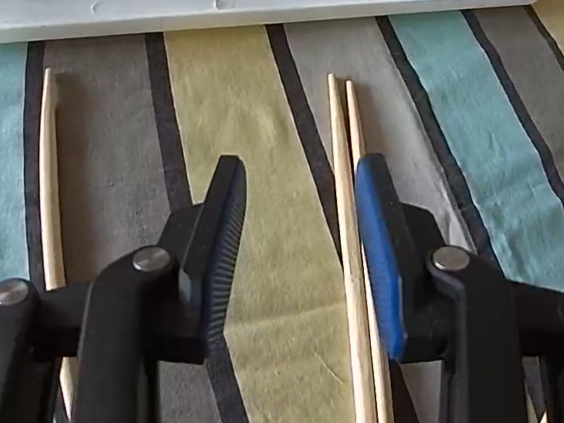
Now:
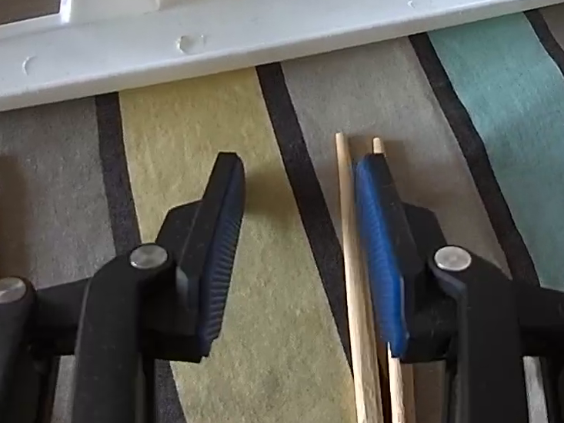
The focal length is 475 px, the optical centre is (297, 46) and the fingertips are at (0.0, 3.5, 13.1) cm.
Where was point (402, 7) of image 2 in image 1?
out of view
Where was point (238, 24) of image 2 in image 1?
out of view
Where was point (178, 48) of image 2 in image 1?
[214, 6]
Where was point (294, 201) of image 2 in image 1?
[293, 121]
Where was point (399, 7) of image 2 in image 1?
out of view
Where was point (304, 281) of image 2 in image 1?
[299, 173]
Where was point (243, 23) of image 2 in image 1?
out of view
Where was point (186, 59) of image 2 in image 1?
[220, 11]
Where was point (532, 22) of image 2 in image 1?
[466, 18]
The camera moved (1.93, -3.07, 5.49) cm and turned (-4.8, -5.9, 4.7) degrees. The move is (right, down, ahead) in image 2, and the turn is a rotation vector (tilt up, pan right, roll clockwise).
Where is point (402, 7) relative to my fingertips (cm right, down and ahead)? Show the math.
Match in image 1: out of view, so can't triangulate
Depth by eye ~ 14.9 cm
Right of the camera = (x - centre x) * depth / focal length = (402 - 297) * 14.9 / 475 = 3.3 cm
Down from the camera = (y - centre y) * depth / focal length = (7 - 46) * 14.9 / 475 = -1.2 cm
From the fingertips = (right, down, depth) - fingertips = (3.3, -1.2, 14.9) - (0.0, 3.5, 13.1) = (3.3, -4.7, 1.8) cm
If I closed now, would that point be between the fingertips? no
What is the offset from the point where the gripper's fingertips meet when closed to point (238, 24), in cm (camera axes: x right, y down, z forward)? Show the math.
Match in image 1: out of view, so can't triangulate
Depth by eye ~ 14.3 cm
Right of the camera = (x - centre x) * depth / focal length = (238 - 297) * 14.3 / 475 = -1.8 cm
Down from the camera = (y - centre y) * depth / focal length = (24 - 46) * 14.3 / 475 = -0.7 cm
From the fingertips = (right, down, depth) - fingertips = (-1.8, -0.7, 14.3) - (0.0, 3.5, 13.1) = (-1.8, -4.2, 1.2) cm
If I closed now, would that point be between the fingertips? no
